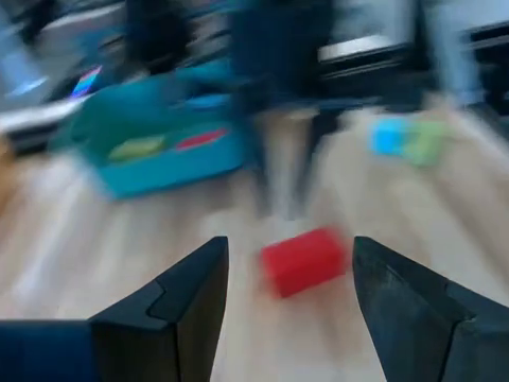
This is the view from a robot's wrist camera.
Give the true size of the red block along its longest axis. Measure in metres.
=> At its longest, the red block measures roughly 0.060 m.
Could you tell me whether the red block would fit into a gap 0.05 m wide?
=> Yes.
Please determine how far apart the teal bin near (125, 115) and the red block near (304, 260) are. Measure in metres.
=> The teal bin near (125, 115) and the red block near (304, 260) sit about 0.330 m from each other.
